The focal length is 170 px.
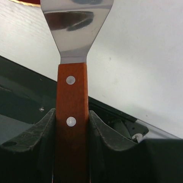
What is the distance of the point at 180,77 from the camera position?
37.6 centimetres

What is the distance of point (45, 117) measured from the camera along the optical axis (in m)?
0.113

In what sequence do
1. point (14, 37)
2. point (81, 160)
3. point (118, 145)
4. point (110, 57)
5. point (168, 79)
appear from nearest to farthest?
point (118, 145), point (81, 160), point (14, 37), point (110, 57), point (168, 79)

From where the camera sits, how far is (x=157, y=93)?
1.293 ft

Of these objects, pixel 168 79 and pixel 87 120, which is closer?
pixel 87 120

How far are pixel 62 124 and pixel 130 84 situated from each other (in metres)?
0.271

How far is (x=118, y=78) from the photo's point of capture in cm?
35.2

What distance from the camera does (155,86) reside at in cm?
38.0

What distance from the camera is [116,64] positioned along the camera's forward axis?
0.332m

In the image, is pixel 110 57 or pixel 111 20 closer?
pixel 111 20

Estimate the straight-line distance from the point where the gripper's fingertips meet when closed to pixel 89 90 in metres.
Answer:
0.210

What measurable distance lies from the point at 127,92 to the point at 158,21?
15.1cm

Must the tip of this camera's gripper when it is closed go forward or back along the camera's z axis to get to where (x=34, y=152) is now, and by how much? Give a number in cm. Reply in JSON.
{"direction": "back", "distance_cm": 9.5}

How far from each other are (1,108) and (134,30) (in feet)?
1.013

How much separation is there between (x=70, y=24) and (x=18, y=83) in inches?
8.53

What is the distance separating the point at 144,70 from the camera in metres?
0.351

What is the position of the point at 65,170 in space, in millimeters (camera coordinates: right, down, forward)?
(-17, 50, 105)

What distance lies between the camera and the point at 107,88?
0.362m

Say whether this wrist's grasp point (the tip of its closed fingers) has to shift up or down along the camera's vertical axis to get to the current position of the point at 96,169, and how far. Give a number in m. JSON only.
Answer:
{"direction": "down", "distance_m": 0.017}

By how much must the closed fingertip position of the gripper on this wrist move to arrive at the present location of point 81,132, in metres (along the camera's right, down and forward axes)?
(0.011, 0.010, -0.034)

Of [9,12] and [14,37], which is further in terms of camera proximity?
[14,37]

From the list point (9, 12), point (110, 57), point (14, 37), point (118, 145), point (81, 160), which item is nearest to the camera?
point (118, 145)

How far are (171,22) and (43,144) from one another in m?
0.316

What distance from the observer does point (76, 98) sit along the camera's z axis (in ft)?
0.409

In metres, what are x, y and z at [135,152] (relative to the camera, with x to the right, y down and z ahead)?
(0.010, 0.014, 0.038)

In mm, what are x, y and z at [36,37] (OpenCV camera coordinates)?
(-94, -92, 275)

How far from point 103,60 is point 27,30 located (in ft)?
0.480
